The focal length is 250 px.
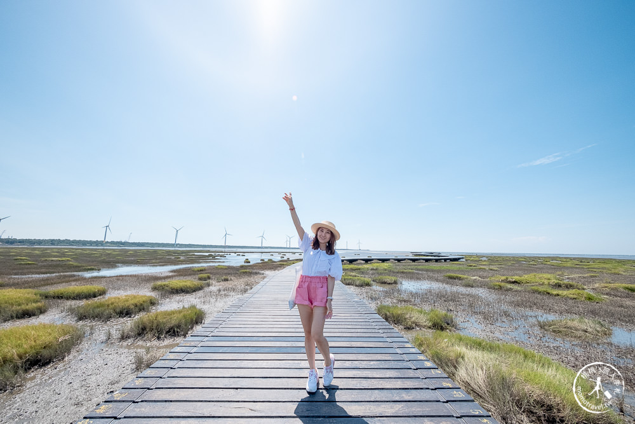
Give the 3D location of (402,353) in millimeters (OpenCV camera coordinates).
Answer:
(1617, 2682, 4652)

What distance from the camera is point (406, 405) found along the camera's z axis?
3.11 metres

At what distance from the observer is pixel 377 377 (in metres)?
3.76

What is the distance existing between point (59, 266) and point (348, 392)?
4211 centimetres

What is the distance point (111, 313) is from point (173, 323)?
147 inches

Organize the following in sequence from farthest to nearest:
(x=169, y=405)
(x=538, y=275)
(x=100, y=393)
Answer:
1. (x=538, y=275)
2. (x=100, y=393)
3. (x=169, y=405)

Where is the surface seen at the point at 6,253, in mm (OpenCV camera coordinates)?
(-62560, 8418, 49344)

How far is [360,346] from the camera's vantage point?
5031mm

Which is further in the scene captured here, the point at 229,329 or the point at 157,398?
the point at 229,329

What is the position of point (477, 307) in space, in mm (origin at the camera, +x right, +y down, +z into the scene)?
(8087, 4836, 12391)

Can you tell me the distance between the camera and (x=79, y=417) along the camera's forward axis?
4449 mm

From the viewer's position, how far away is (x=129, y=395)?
314cm

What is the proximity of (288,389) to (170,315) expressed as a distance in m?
7.47

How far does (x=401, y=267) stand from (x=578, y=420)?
3175 centimetres

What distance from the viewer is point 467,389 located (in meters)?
4.83

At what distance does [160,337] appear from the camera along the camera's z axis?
784cm

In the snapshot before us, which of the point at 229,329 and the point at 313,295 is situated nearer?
the point at 313,295

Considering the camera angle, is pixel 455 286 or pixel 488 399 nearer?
pixel 488 399

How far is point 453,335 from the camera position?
7742 mm

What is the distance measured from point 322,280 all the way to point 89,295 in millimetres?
16044

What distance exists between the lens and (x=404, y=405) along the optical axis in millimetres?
3117

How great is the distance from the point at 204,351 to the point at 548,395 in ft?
20.6

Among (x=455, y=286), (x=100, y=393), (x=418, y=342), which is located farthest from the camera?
(x=455, y=286)
